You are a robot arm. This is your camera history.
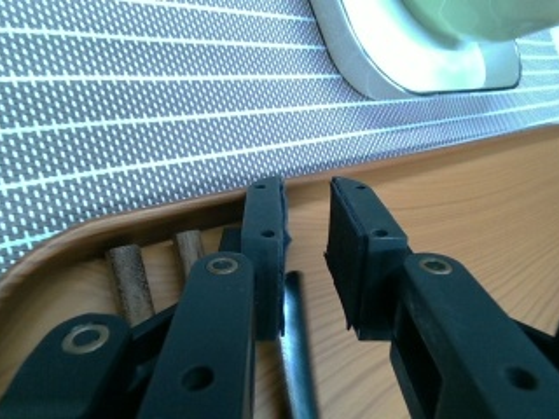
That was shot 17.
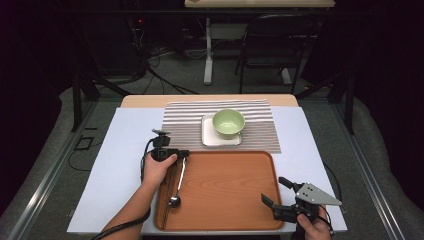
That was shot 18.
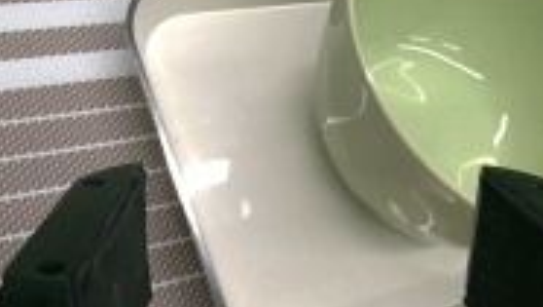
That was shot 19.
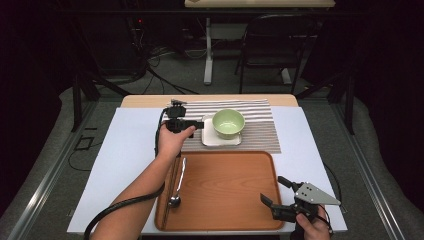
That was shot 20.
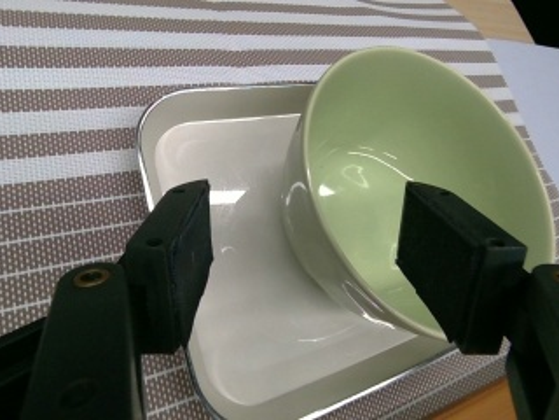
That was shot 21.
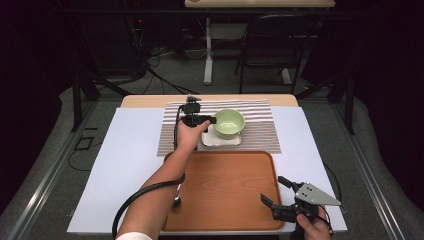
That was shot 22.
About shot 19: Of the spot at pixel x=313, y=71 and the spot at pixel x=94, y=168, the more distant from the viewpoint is the spot at pixel x=313, y=71.
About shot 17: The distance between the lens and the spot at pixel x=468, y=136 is 201 mm.
